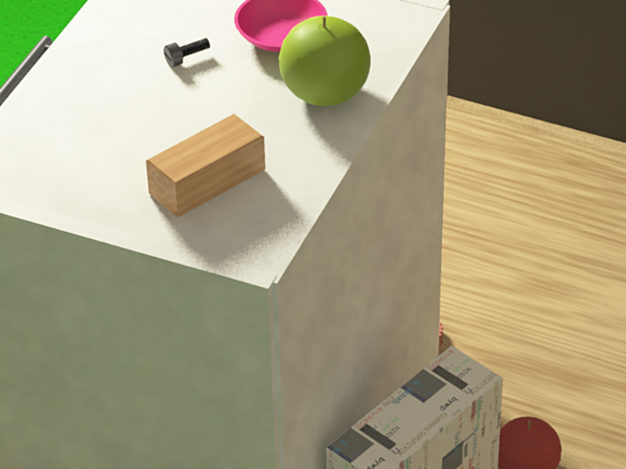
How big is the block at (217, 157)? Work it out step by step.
True size ≈ 9.6 cm
Opposite edges: (150, 195), (261, 134)
Size in the image = √((261 - 150)² + (195 - 134)²) = 127 px
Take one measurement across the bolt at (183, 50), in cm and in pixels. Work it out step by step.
True size ≈ 3.9 cm
Opposite edges: (164, 57), (209, 42)
Size in the image = √((209 - 164)² + (57 - 42)²) = 47 px
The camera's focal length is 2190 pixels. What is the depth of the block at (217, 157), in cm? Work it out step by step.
Distance from the camera = focal length · true size / size in the image = 2190 · 9.6 / 127 = 165.5 cm
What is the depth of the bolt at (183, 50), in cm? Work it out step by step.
Distance from the camera = focal length · true size / size in the image = 2190 · 3.9 / 47 = 181.7 cm
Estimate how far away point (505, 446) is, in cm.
201.1
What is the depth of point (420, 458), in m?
1.81
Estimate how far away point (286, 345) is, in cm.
165.3
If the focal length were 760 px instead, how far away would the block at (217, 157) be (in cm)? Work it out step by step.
Distance from the camera = focal length · true size / size in the image = 760 · 9.6 / 127 = 57.4 cm
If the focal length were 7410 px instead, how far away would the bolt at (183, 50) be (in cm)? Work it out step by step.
Distance from the camera = focal length · true size / size in the image = 7410 · 3.9 / 47 = 614.9 cm
